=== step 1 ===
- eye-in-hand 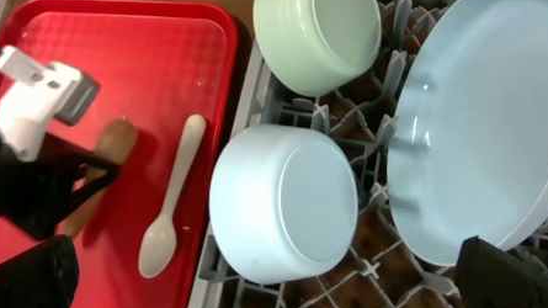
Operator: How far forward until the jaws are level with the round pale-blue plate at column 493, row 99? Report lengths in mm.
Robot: Looks like 180 mm.
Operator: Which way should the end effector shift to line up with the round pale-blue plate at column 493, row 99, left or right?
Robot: Going by the photo, right.
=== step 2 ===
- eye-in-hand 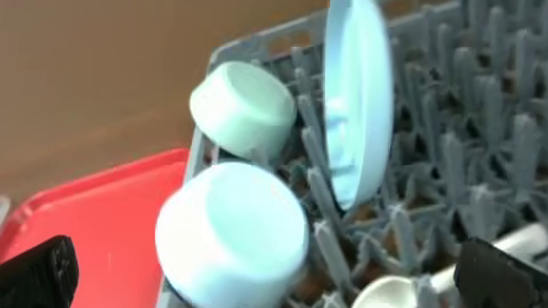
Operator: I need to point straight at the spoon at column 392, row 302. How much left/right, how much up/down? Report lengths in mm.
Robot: About 82 mm right and 154 mm down.
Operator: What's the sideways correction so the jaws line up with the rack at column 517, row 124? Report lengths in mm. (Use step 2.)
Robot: Looks like 184 mm right.
